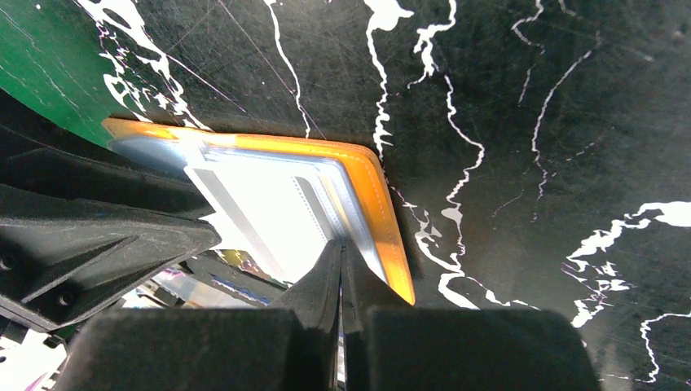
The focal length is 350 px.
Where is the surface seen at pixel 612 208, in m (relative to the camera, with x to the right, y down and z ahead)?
(0.065, 0.002, 0.086)

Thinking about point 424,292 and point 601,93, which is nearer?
point 601,93

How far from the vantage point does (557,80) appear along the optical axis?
68mm

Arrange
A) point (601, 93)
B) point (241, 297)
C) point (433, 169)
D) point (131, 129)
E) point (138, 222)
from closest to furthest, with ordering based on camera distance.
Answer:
point (601, 93) < point (433, 169) < point (138, 222) < point (131, 129) < point (241, 297)

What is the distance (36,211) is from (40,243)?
19 millimetres

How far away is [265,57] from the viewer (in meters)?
0.10

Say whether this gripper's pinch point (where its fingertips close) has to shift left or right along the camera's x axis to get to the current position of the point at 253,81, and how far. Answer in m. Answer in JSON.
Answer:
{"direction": "left", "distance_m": 0.027}

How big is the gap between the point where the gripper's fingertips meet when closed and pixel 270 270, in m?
0.07

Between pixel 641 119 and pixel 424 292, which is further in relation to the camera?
pixel 424 292

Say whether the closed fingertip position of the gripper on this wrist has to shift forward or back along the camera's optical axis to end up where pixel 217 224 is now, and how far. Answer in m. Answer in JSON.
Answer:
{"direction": "forward", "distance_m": 0.030}

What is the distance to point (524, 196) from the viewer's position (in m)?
0.10

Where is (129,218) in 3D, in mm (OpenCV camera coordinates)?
(-90, 8, 147)

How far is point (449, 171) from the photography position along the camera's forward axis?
0.10 m

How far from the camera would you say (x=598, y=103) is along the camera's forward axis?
68mm

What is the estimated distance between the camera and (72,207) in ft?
0.45

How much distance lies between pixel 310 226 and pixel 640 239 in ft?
0.35

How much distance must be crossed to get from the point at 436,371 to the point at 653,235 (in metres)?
0.09

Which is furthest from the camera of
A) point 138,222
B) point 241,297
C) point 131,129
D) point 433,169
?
point 241,297

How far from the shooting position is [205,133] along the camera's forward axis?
0.15 meters

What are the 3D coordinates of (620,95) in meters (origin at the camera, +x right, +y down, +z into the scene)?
(0.051, -0.019, 0.065)

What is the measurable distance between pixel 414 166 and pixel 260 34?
0.185 ft

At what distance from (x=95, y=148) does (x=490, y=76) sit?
0.563 ft

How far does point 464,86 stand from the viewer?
78 mm

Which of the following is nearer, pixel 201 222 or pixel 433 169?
pixel 433 169

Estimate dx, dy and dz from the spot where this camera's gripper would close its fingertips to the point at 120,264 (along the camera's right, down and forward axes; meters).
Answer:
(-0.102, 0.011, 0.013)

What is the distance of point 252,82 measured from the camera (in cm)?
10.9
